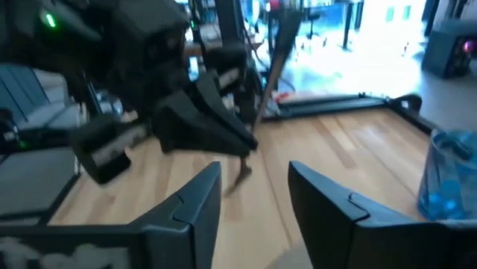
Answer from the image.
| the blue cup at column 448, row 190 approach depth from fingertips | 158 millimetres. |
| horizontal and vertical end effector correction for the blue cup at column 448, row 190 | 249 millimetres to the right, 115 millimetres down. |
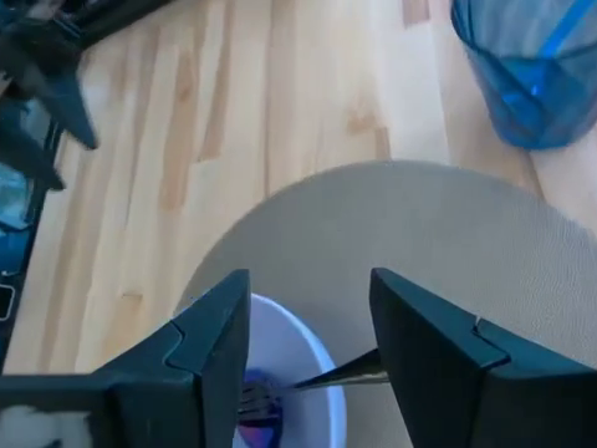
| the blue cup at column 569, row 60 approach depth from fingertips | 102 millimetres. |
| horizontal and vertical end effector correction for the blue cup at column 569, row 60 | 121 millimetres to the right, 60 millimetres up. |
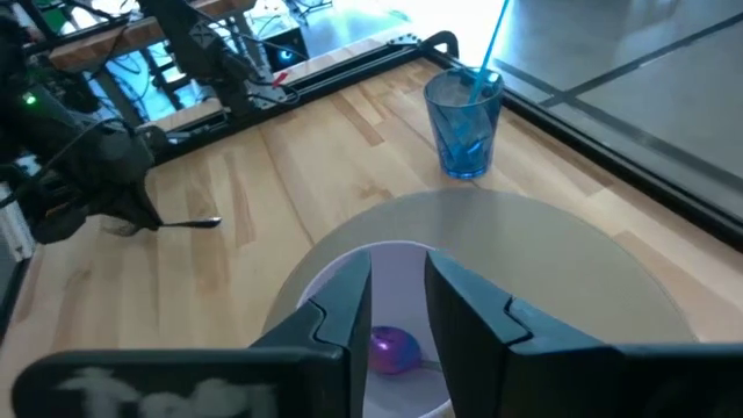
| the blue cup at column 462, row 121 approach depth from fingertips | 328 millimetres. |
